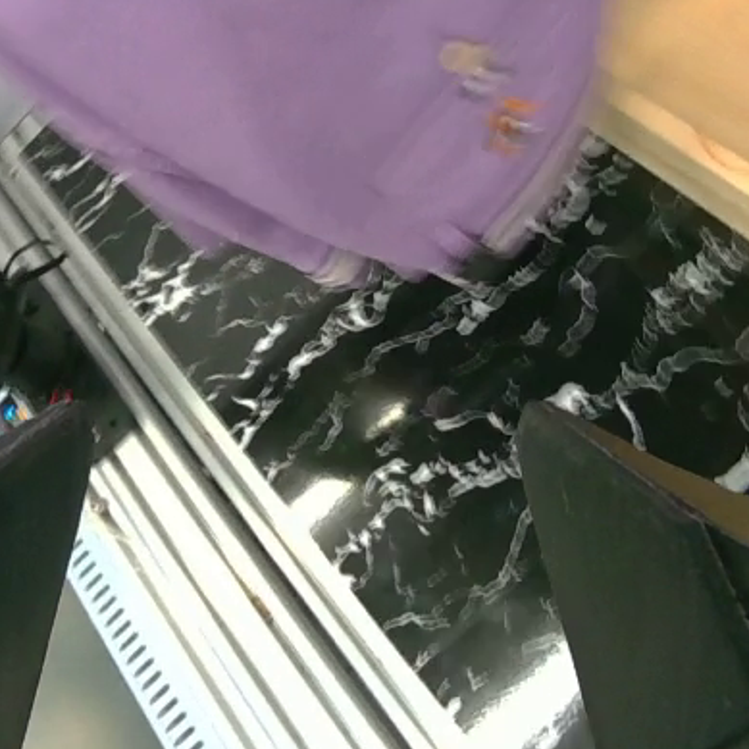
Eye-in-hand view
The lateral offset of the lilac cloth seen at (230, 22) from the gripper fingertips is 1.0 in left.
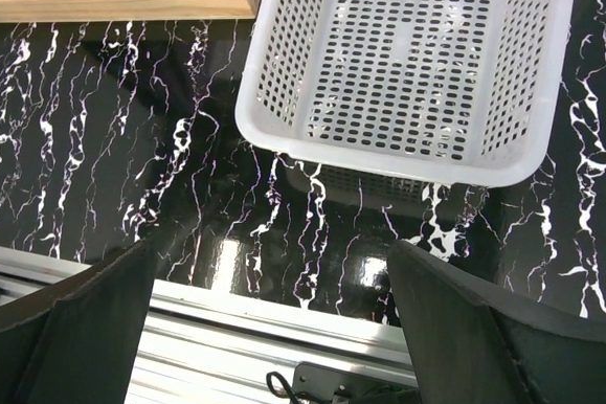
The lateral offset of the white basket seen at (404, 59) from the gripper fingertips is 5.9 in right.
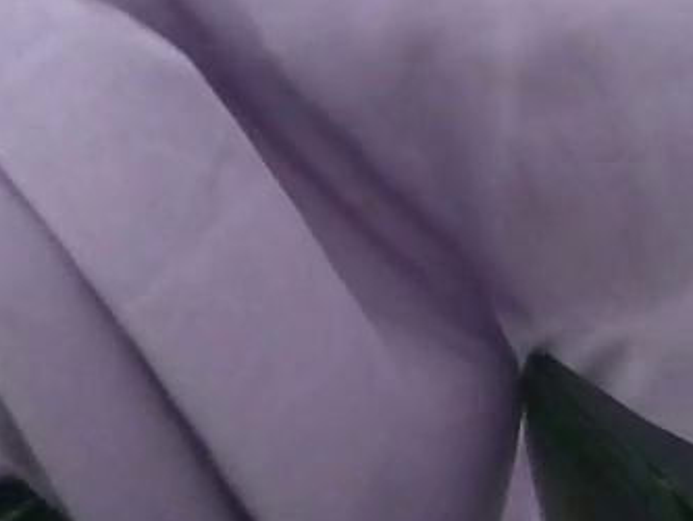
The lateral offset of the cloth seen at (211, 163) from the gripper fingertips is 0.7 in left.
